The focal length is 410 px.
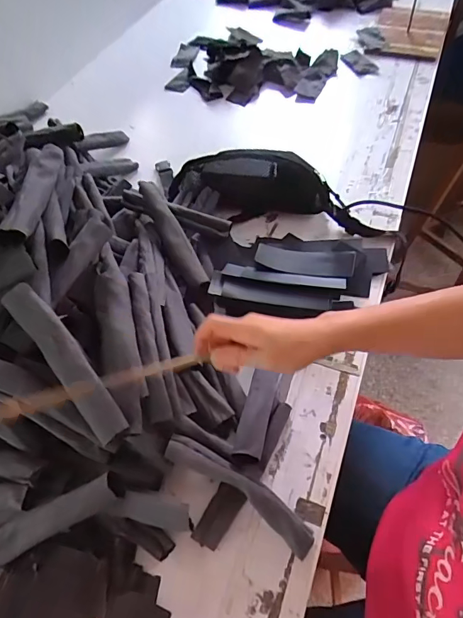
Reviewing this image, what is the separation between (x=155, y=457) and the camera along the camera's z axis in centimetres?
45.8

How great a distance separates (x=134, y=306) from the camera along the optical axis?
0.51 meters

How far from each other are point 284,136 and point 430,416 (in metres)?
0.95

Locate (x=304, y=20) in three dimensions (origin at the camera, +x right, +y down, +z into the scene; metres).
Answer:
(0.214, -0.841, 1.205)

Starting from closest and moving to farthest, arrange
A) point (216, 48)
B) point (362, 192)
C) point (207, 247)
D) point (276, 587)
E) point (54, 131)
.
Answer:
point (276, 587) < point (207, 247) < point (54, 131) < point (362, 192) < point (216, 48)

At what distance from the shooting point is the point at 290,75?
100.6 cm

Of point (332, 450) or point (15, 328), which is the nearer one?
point (15, 328)

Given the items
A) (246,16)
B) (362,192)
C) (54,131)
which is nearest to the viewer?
(54,131)

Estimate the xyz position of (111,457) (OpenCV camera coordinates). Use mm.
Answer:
(-136, 169, 470)

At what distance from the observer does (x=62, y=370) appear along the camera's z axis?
42.2 centimetres

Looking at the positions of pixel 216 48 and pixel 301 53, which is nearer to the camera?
pixel 216 48

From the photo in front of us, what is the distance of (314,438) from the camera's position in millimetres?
517

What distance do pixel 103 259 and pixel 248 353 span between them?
23.7cm

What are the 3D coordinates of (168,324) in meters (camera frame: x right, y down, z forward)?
(-0.081, 0.020, 0.533)

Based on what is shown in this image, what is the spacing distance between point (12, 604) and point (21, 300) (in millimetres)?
293

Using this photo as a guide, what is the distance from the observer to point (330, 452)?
0.51 m

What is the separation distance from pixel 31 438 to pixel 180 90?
876mm

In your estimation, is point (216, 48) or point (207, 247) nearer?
point (207, 247)

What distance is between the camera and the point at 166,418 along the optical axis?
469 millimetres

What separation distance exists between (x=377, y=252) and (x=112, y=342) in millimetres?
444

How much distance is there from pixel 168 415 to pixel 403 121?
0.84 metres

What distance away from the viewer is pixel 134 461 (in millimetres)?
478

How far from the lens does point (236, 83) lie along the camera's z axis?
105.2 cm
